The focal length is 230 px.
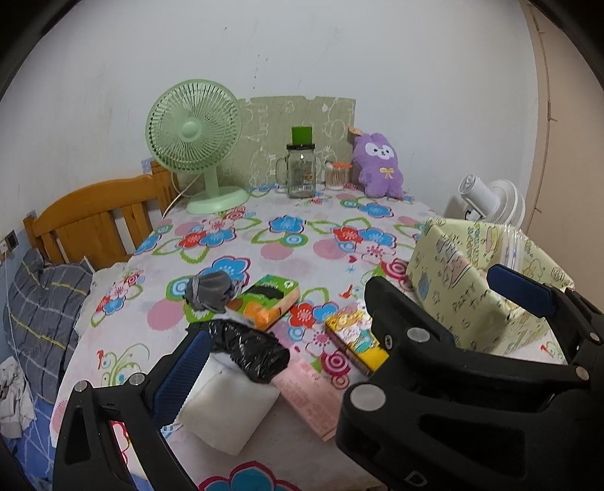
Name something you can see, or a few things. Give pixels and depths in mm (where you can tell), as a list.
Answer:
- glass jar (301,172)
- cotton swab pot (335,176): 624 mm
- grey sock (210,293): 247 mm
- pink packet (310,393): 175 mm
- wooden headboard (94,223)
- green fan (194,132): 373 mm

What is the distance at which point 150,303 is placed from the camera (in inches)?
10.66

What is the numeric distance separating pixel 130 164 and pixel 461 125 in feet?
3.908

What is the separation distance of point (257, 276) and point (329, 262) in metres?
0.109

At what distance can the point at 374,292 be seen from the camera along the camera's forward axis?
0.098m

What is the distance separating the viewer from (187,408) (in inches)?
5.50

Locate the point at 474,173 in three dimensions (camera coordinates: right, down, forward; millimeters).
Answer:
(719, -385, 735)

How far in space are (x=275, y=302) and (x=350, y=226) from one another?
10.62 inches

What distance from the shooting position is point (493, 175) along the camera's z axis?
2.436 feet

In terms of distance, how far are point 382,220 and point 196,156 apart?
42.0 cm

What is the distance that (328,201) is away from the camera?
0.569 m

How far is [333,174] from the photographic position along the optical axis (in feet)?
2.036

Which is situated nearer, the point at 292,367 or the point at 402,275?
the point at 292,367

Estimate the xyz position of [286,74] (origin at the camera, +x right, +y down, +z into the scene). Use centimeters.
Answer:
(-5.1, -54.3, 50.0)

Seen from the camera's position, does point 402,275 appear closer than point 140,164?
Yes

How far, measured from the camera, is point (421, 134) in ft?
2.102

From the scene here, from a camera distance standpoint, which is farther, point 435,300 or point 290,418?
point 435,300

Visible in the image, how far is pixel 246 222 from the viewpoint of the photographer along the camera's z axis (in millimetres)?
471
